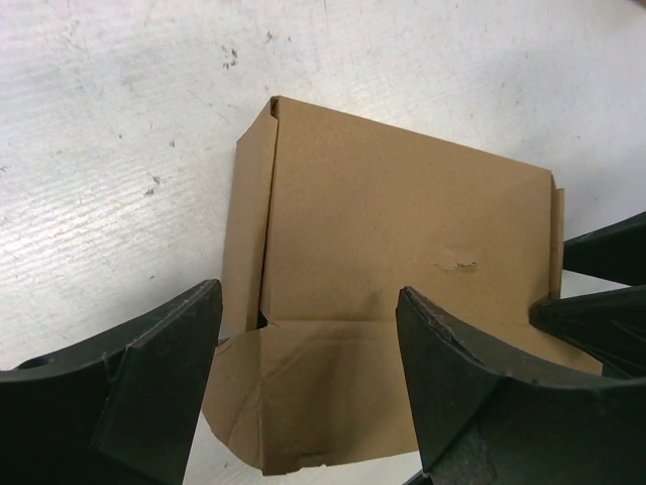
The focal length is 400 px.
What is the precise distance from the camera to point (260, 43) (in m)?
0.214

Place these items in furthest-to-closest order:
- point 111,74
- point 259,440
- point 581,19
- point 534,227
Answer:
point 581,19, point 534,227, point 111,74, point 259,440

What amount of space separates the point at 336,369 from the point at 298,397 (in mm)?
19

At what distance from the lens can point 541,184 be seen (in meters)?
0.230

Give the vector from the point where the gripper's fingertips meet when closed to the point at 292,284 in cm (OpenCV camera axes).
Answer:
(-0.6, -0.3, 0.3)

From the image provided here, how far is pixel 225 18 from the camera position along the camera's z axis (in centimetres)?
20.7

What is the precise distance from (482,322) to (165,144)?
179 millimetres

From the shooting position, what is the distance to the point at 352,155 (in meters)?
0.172

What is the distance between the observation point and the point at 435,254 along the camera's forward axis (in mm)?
186

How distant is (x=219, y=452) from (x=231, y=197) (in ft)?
0.422

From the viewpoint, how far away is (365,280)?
0.551 ft

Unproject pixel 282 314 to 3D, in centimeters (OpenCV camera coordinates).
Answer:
(-1.5, 2.5, 14.9)

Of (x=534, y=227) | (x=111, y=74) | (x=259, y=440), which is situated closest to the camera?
(x=259, y=440)

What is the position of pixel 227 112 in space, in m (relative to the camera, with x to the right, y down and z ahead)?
(-0.048, -0.070, 0.205)

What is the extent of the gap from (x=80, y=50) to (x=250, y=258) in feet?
0.417

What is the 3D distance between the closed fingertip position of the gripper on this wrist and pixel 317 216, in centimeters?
3.2

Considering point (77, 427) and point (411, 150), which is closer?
point (77, 427)

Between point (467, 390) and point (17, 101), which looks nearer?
point (467, 390)

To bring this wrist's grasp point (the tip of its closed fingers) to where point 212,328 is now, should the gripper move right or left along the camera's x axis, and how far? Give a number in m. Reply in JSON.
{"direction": "left", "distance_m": 0.033}

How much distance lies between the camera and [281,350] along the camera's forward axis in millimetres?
142

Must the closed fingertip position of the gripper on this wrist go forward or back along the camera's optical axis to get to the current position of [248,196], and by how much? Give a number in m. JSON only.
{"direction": "forward", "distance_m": 0.019}

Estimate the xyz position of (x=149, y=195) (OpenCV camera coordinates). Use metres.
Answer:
(-0.082, -0.025, 0.188)

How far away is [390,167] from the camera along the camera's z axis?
18.0 cm

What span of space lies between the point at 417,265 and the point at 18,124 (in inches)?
7.26

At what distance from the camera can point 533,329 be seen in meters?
0.211

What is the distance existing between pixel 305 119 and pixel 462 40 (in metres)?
0.177
